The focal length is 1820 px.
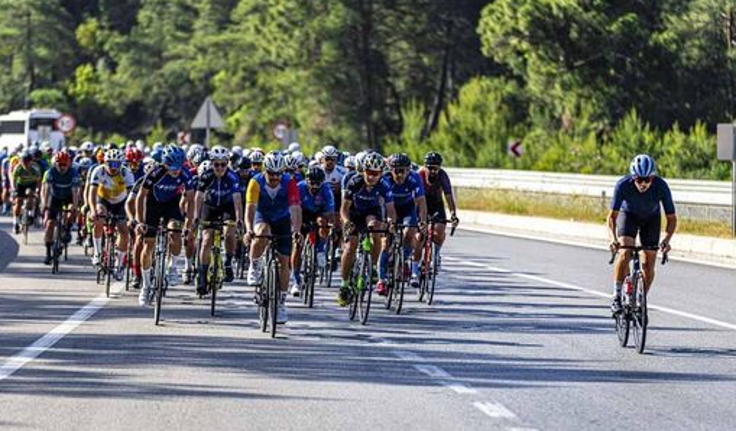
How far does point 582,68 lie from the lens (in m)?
65.0

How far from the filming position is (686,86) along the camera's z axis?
64.4 m

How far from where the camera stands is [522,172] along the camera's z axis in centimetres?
5334

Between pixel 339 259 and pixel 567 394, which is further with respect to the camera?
pixel 339 259

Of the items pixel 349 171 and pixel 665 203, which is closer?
pixel 665 203

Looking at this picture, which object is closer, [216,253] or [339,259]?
[216,253]

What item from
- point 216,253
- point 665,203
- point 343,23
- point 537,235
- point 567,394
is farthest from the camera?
point 343,23

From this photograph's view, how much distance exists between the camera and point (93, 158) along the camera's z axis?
36609mm

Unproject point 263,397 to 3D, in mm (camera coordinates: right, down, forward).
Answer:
(-789, 1375, 13770)

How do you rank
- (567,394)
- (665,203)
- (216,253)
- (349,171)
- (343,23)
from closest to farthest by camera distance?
(567,394), (665,203), (216,253), (349,171), (343,23)

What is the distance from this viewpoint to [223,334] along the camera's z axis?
744 inches

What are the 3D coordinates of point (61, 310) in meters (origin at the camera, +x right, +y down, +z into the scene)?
(-3.72, 1.15, 22.08)

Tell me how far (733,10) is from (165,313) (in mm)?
45230

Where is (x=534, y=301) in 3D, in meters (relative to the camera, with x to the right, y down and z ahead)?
(2.19, 1.13, 23.88)

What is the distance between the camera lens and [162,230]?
71.3 ft

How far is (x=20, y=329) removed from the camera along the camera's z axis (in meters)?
19.6

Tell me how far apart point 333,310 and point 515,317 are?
2280 millimetres

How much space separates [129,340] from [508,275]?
39.2ft

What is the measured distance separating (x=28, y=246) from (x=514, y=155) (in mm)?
28111

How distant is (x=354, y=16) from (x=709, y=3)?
19.1 m

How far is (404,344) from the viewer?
59.0 ft

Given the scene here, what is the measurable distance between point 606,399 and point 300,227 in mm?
6199

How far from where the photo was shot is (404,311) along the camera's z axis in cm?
2220
